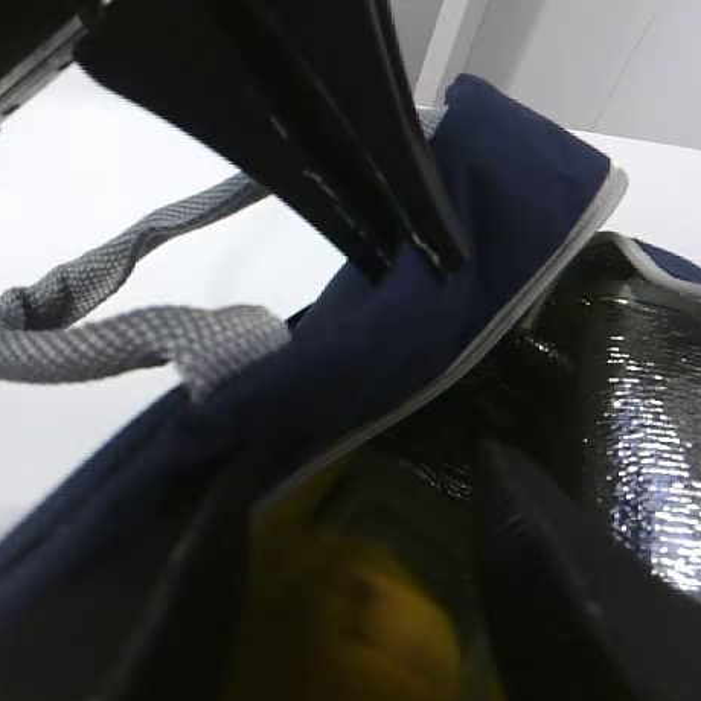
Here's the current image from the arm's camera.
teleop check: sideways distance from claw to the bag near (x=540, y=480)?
2.5 cm right to line up with the bag near (x=540, y=480).
